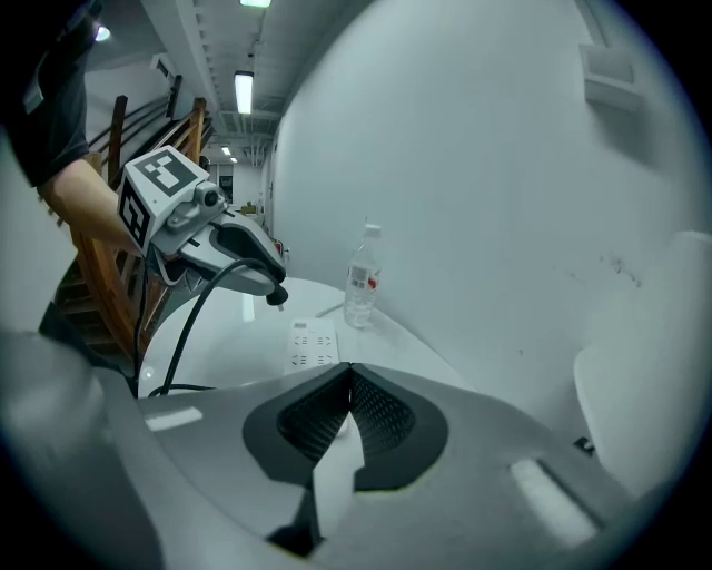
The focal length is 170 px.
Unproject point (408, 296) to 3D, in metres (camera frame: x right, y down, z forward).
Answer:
(0.135, 0.034, 0.413)

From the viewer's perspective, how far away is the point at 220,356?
250 millimetres

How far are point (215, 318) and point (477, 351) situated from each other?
56.9 cm

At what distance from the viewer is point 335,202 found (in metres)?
0.680

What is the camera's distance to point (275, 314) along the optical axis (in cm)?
38.1

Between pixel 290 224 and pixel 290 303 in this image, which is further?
pixel 290 224

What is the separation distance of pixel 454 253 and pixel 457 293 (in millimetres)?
79

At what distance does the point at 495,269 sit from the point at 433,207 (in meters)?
0.177

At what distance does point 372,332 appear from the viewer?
386 mm

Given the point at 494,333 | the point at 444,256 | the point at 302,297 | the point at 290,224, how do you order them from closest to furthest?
1. the point at 494,333
2. the point at 444,256
3. the point at 302,297
4. the point at 290,224

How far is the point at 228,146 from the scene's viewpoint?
9.749 feet

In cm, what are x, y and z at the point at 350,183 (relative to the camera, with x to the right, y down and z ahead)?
(-1.7, -36.8, 56.3)

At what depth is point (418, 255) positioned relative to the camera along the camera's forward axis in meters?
0.372

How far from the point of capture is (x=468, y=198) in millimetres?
254

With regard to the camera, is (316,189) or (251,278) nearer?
(251,278)

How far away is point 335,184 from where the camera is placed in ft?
2.175

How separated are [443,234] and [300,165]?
125.8 centimetres

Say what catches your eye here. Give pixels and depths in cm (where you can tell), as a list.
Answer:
- water bottle [362,291]
- white power strip [313,342]: 29.8 cm
